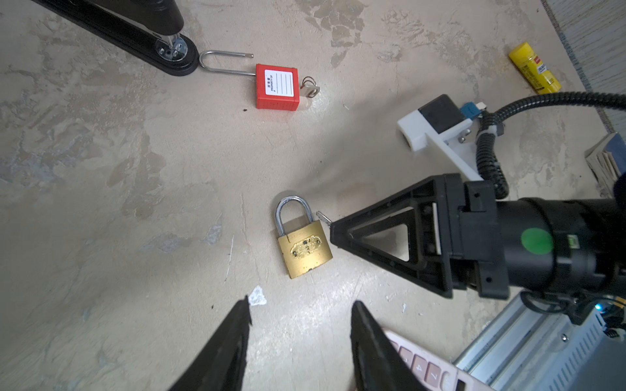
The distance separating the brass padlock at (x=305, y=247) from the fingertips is 12 cm.
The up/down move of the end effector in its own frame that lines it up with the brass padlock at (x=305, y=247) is 6 cm down.
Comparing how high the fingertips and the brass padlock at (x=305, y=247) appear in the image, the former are lower.
